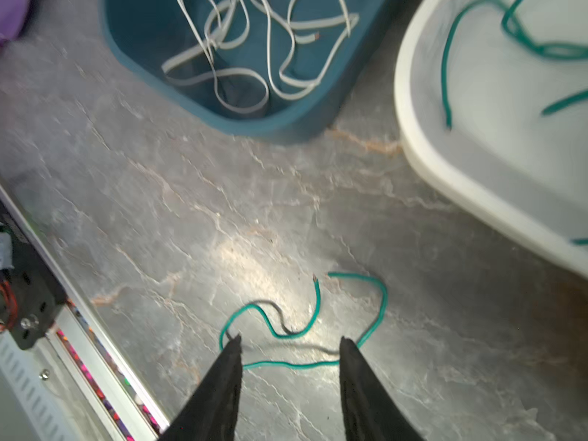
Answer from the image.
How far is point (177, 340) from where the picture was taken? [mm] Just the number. 207
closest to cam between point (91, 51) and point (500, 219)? point (500, 219)
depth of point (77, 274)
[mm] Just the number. 237
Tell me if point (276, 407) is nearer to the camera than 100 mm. no
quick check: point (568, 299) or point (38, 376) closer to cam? point (568, 299)
